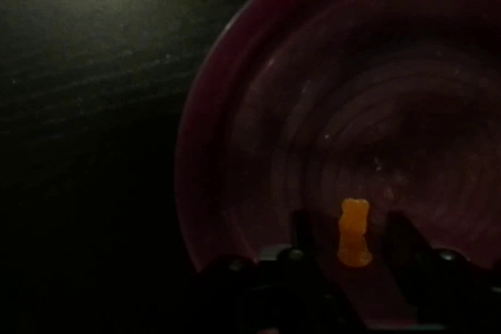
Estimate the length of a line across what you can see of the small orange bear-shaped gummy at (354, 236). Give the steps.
True size ~ 3.0 cm
Endpoints: (354, 199), (354, 268)
Size in pixels = 268 - 199 = 69 px
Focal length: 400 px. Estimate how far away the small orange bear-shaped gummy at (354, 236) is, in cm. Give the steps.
Distance = focal length * true size / size in pixels = 400 * 3.0 / 69 = 17.4 cm
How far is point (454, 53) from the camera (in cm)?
14.7
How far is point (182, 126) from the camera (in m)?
0.14
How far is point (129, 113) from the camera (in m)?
0.16
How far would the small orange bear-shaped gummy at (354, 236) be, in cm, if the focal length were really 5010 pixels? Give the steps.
Distance = focal length * true size / size in pixels = 5010 * 3.0 / 69 = 217.8 cm
